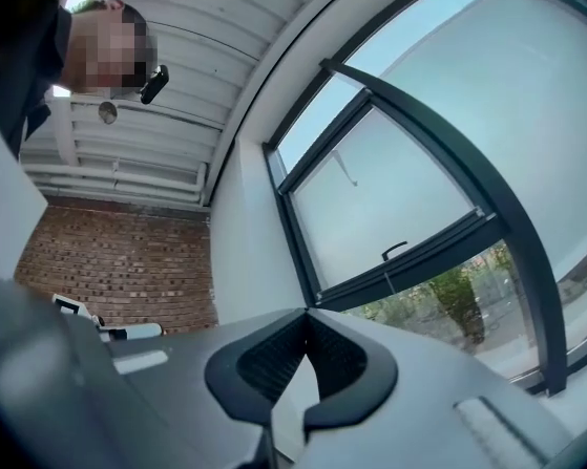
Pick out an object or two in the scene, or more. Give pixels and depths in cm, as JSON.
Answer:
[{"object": "handle", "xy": [385, 254], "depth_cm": 58.7}]

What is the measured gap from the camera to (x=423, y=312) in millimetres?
471

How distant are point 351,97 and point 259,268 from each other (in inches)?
46.89

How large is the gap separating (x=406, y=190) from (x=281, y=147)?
120.4 centimetres

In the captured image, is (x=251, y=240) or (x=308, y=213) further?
(x=308, y=213)

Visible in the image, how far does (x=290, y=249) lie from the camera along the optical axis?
93.8 cm

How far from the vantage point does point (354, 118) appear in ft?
2.23

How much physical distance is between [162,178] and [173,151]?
38.8 cm

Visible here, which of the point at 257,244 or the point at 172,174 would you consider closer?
the point at 257,244

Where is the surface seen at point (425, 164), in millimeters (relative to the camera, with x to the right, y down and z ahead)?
(529, -282, 479)

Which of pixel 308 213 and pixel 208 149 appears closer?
pixel 308 213

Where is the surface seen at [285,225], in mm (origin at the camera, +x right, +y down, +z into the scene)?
(-53, -60, 994)

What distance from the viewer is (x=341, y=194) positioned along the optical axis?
803mm

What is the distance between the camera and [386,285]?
20.67 inches

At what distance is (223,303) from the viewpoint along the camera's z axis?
1.28 metres

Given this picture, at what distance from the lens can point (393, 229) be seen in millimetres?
585

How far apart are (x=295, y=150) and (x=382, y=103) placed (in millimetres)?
790

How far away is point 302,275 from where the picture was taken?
2.774 ft
